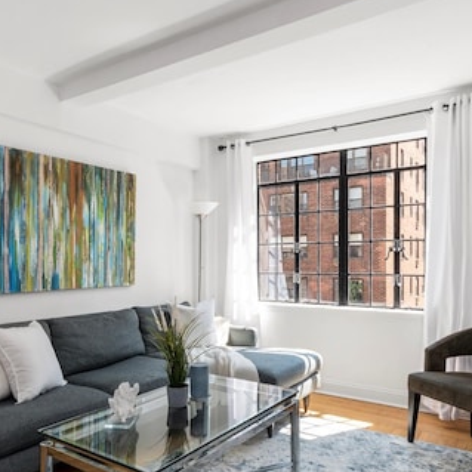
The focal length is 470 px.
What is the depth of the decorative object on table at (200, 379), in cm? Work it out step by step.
Edge pixels: (199, 362), (199, 400)
Real size ≈ 20.7 cm
Size in the image = 400 − 362 = 38 px
Depth = focal length × real size / size in the image = 470 × 20.7 / 38 = 256.0 cm
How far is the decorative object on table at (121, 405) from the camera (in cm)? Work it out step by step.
Edge pixels: (124, 381), (121, 428)
Real size ≈ 22.0 cm
Size in the image = √((124 − 121)² + (428 − 381)²) = 47 px
Depth = focal length × real size / size in the image = 470 × 22.0 / 47 = 220.0 cm
